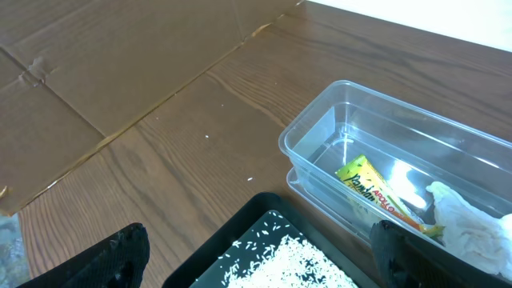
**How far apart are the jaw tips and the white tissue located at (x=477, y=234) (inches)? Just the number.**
11.4

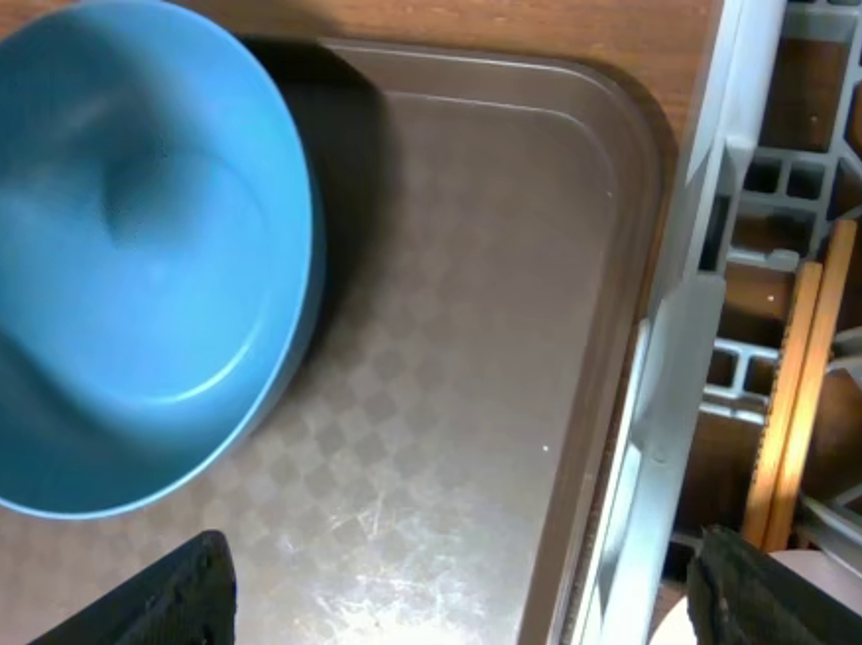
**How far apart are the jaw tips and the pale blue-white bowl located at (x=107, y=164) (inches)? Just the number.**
11.3

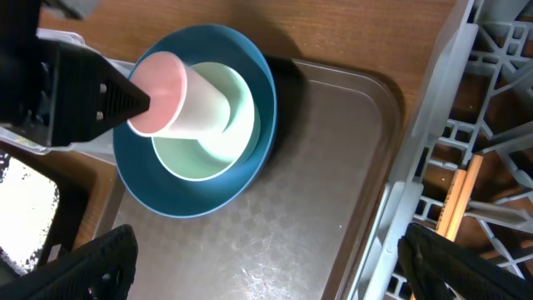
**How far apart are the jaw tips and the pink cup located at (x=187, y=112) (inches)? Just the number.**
6.4

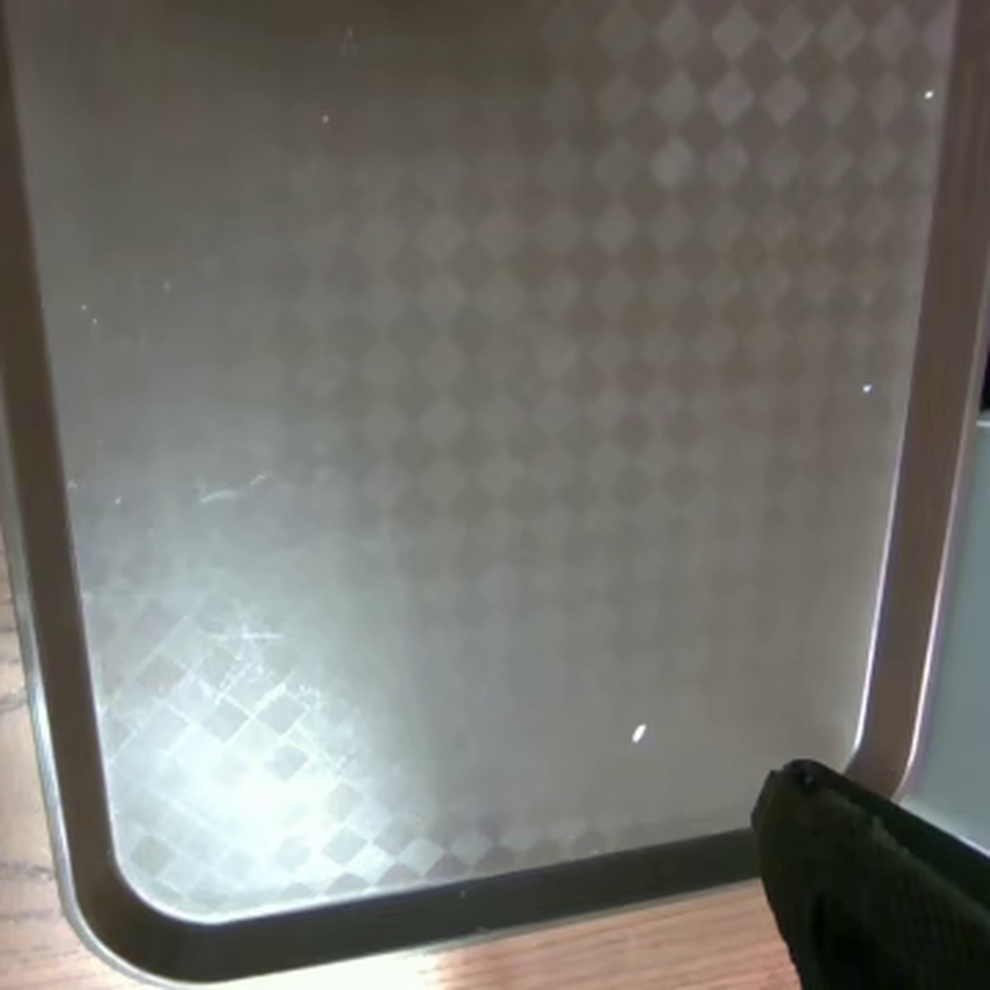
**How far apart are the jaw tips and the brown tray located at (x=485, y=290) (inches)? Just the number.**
7.5

